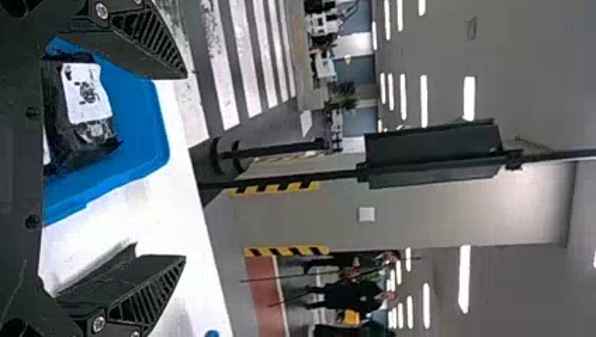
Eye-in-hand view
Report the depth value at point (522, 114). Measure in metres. I'd say 2.90 m.
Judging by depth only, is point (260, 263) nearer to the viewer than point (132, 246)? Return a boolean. false
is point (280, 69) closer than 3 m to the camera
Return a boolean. false
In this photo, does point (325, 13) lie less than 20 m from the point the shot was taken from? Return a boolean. true
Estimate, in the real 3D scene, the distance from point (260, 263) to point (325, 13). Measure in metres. approx 8.52 m
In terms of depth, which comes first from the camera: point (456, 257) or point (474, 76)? That's point (474, 76).
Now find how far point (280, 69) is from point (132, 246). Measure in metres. That's roughly 5.11 m.
